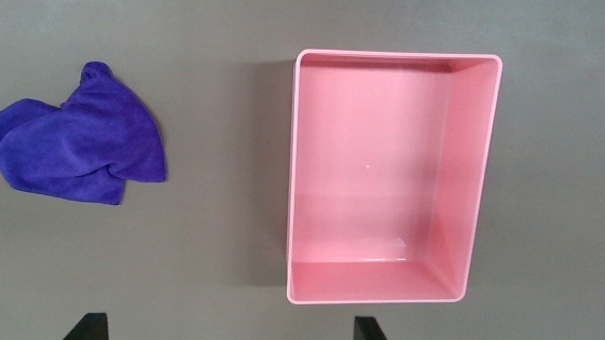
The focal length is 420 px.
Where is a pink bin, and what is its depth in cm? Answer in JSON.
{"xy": [390, 137], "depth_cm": 58.8}
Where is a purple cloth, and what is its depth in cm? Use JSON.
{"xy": [77, 151], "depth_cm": 53.5}
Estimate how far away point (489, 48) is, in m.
0.56
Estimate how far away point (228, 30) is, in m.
0.54
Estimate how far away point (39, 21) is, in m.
0.53
